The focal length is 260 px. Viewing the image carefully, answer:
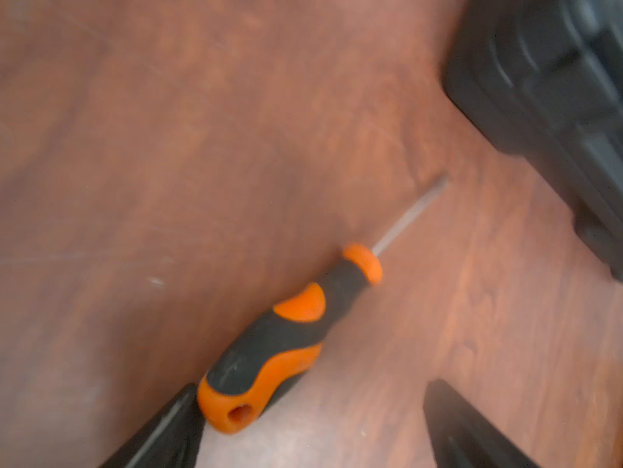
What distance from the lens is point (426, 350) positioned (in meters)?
0.140

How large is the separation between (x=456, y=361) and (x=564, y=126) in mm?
127

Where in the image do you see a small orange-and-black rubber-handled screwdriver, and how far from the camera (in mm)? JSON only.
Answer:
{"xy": [285, 336], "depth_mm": 88}

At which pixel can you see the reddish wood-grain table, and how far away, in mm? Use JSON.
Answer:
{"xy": [111, 162], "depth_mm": 90}

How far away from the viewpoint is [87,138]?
0.088 m

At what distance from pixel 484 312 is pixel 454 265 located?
0.038 metres

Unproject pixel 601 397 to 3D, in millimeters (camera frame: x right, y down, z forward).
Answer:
(248, 130, 212)

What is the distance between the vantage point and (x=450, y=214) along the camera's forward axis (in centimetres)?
14.9

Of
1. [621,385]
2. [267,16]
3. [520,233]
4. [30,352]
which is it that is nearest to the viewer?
[30,352]

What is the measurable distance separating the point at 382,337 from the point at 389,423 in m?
0.042

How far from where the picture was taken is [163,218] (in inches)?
3.73

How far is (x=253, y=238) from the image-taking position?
106 millimetres

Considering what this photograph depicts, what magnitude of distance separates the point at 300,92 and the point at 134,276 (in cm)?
9.4

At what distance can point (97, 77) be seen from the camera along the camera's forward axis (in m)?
0.090

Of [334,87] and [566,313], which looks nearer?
[334,87]

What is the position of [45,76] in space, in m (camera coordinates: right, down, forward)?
(-0.082, -0.046, 0.085)

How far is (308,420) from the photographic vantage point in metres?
0.113

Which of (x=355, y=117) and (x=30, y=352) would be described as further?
(x=355, y=117)

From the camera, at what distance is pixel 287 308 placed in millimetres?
93
